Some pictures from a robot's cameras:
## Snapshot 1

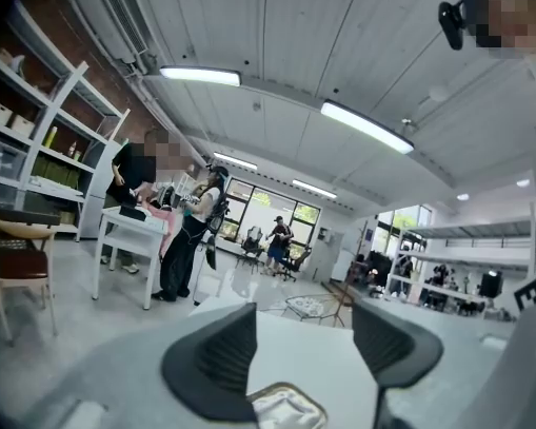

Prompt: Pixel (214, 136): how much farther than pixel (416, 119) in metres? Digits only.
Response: 2.52

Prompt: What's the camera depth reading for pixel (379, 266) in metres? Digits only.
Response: 4.01

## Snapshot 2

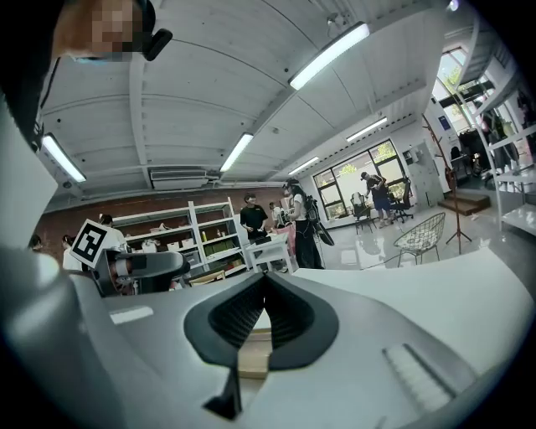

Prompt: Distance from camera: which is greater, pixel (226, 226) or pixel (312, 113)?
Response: pixel (226, 226)

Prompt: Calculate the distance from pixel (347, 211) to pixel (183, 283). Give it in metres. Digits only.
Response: 5.45

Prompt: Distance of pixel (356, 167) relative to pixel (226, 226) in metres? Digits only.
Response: 4.92

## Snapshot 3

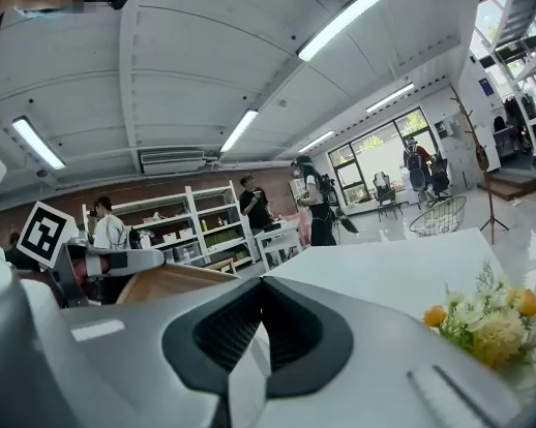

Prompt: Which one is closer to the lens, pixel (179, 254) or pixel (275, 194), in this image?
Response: pixel (179, 254)

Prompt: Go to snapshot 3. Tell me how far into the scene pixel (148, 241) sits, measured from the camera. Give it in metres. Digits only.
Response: 2.42

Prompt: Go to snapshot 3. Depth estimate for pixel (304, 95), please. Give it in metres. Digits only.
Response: 2.42

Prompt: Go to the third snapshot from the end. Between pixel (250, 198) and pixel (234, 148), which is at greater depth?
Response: pixel (250, 198)

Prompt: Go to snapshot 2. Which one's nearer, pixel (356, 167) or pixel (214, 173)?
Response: pixel (214, 173)

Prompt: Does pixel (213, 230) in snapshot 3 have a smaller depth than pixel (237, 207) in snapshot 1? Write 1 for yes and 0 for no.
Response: 1

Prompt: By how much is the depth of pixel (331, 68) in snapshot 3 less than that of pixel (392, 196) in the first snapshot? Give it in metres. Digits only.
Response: 1.35

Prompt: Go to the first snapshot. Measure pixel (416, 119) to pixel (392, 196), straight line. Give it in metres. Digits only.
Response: 2.40

